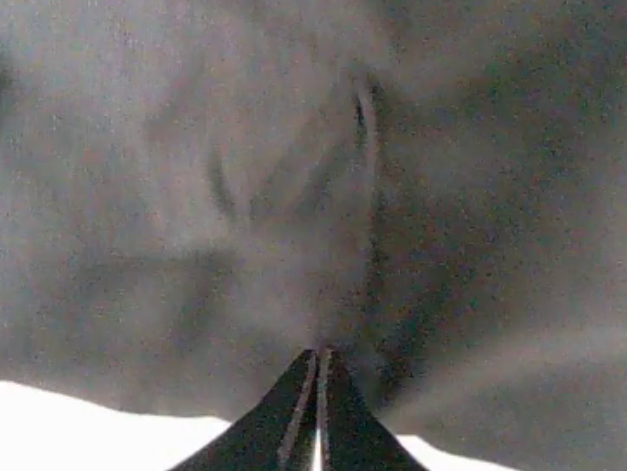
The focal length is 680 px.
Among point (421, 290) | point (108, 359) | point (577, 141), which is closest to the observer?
point (577, 141)

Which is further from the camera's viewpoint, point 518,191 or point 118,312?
point 118,312

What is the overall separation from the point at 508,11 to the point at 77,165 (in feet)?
0.258

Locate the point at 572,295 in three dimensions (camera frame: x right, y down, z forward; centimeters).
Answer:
(4.6, 1.1, 11.9)

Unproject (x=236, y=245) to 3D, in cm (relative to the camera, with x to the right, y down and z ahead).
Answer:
(-1.5, 0.2, 13.2)

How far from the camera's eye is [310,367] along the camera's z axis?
0.132 metres

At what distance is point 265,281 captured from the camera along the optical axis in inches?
5.36

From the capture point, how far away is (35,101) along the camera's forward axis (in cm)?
12.3

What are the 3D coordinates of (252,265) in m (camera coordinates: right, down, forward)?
(-0.012, 0.006, 0.135)

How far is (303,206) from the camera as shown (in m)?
0.127

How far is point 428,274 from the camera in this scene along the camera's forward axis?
0.129 metres

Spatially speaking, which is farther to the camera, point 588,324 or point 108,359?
point 108,359

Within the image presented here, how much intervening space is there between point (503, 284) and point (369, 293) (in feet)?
0.087

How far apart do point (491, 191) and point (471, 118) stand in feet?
0.044

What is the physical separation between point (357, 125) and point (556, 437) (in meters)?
0.078

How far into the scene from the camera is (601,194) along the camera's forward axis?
11.0cm

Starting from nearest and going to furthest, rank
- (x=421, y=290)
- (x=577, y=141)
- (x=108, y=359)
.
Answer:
(x=577, y=141), (x=421, y=290), (x=108, y=359)

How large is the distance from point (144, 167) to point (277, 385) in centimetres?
4.6

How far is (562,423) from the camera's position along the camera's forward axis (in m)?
0.136

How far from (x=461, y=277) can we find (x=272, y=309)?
39mm

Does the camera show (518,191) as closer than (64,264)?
Yes

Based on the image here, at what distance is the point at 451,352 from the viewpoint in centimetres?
13.3

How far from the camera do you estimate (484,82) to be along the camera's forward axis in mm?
110
